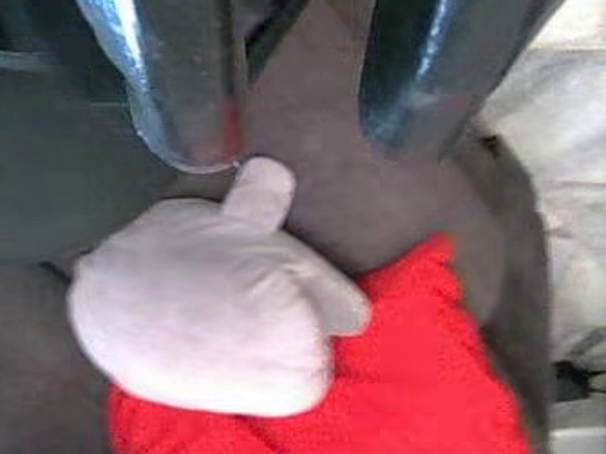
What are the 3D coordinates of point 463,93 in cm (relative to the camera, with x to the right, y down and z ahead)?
(1.8, -1.5, 8.0)

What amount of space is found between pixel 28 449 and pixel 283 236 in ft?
1.512

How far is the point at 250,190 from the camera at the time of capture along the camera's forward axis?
663mm

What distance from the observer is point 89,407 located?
918mm

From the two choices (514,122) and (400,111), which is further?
(514,122)

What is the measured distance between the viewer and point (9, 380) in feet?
2.830

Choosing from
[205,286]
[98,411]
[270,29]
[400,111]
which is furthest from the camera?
[98,411]

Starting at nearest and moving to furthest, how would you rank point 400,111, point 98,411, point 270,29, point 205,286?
point 400,111
point 270,29
point 205,286
point 98,411

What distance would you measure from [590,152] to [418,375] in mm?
510

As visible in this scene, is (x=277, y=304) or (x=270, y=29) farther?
(x=277, y=304)

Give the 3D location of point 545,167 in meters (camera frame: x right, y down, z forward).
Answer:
(0.360, -0.091, 1.101)

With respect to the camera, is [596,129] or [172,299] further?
[596,129]

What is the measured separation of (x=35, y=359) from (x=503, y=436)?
0.546 meters

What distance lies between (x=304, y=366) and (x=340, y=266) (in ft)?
0.404

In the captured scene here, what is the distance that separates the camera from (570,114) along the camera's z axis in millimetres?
1015

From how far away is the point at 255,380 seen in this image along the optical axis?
2.185 feet

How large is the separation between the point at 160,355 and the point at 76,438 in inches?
13.47

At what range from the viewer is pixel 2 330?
2.799 feet

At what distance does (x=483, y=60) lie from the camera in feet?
0.241

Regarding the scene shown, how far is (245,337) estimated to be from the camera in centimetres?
64.1

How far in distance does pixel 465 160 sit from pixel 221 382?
1.377 feet

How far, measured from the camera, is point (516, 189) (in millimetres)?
1028

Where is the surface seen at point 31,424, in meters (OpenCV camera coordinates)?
(-0.335, 0.241, 0.881)
